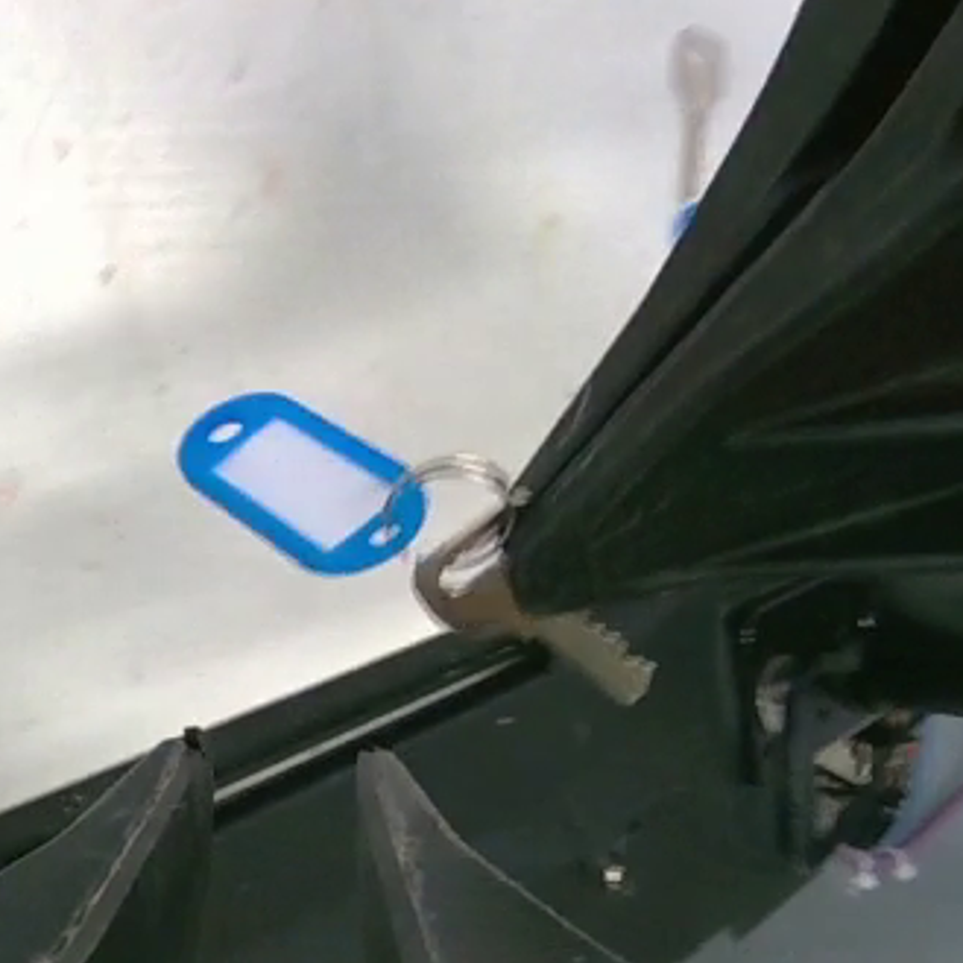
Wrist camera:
### In image coordinates where x increases rightward, what sign, positive or negative, does the horizontal displacement from the blue tag near (267, 461) to the key near (481, 607) have?
positive

### From the camera's view, does putting your hand on the left side of the blue tag near (267, 461) and pushing move the blue tag near (267, 461) toward the key near (481, 607)?
yes

### If a gradient fades the image to black at its bottom edge, which of the blue tag near (267, 461) or the key near (481, 607) would be dimmed more?
the key

